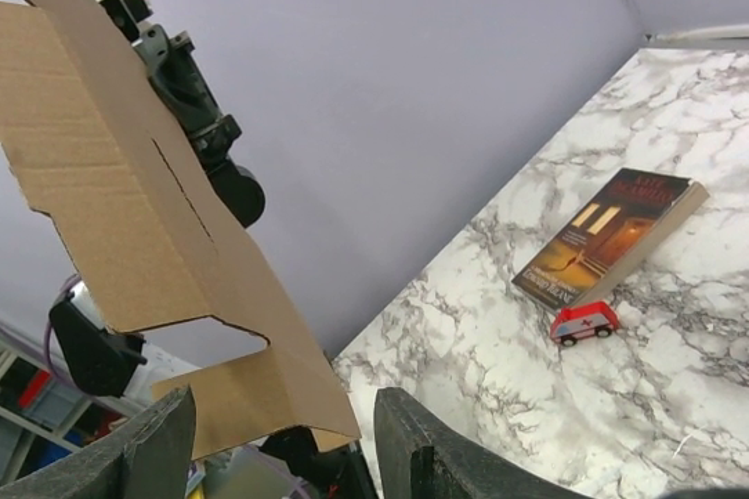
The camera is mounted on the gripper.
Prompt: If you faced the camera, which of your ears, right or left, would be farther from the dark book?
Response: right

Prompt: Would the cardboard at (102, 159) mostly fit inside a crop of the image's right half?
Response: no

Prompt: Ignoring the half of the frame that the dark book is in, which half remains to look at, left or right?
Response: left

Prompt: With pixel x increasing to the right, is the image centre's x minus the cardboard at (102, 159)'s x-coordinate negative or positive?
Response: positive

